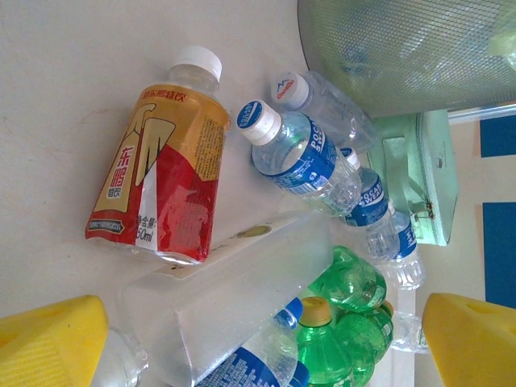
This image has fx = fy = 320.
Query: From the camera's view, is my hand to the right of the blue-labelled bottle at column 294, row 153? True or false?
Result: false
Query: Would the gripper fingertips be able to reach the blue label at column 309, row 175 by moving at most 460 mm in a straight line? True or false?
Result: true
